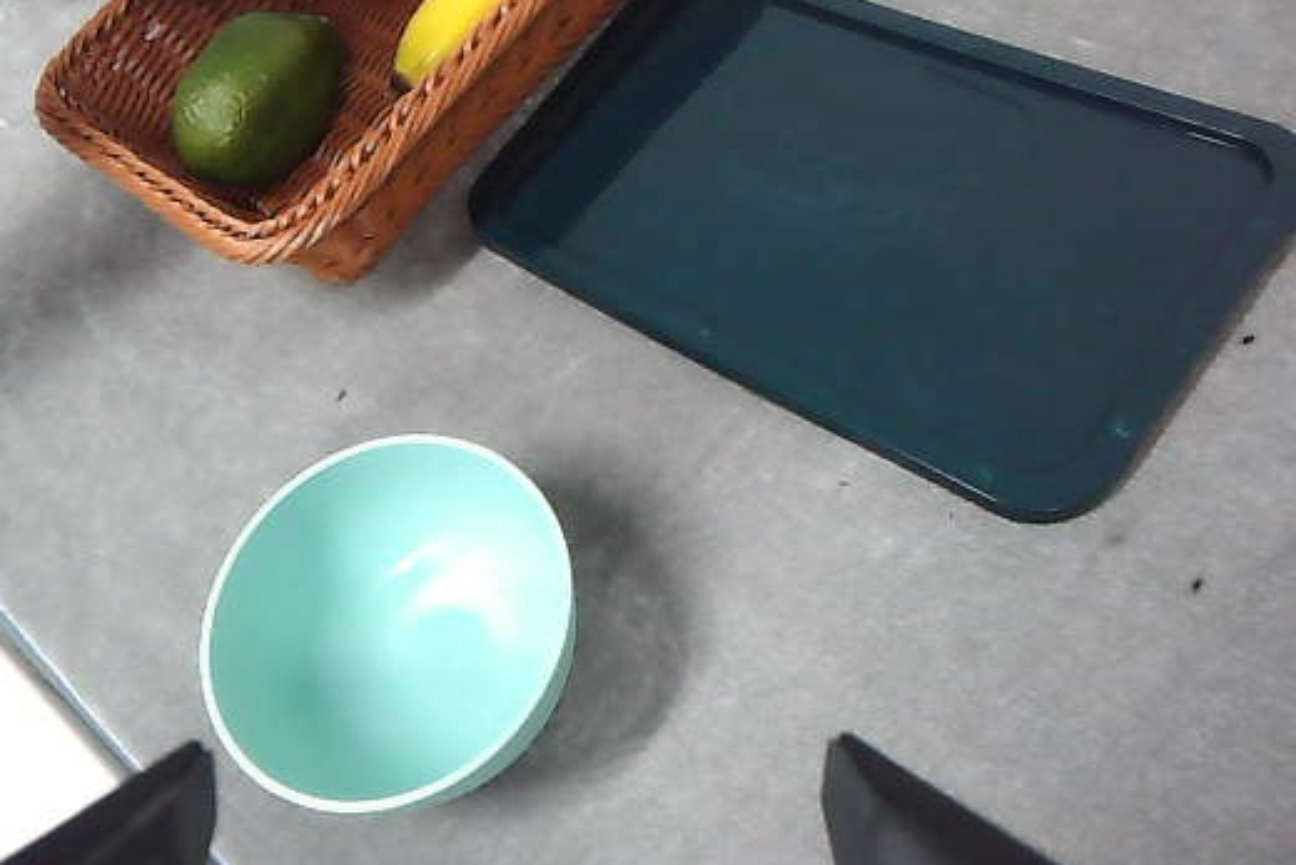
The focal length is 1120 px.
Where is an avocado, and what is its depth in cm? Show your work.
Position in the image: (257, 95)
Endpoints: (245, 182), (269, 12)
Size in pixels = √((269 - 245)² + (182 - 12)²) = 172 px
True size ≈ 7.5 cm
Depth = focal length × true size / size in pixels = 1120 × 7.5 / 172 = 48.8 cm
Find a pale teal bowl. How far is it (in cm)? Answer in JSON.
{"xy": [390, 614], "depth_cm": 39.8}
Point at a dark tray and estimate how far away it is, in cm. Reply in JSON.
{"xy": [973, 248], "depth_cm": 38.8}
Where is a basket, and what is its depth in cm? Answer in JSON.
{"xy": [395, 145], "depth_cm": 41.0}
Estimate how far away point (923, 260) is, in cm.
39.2
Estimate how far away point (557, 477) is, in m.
0.405
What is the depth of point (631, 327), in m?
0.421
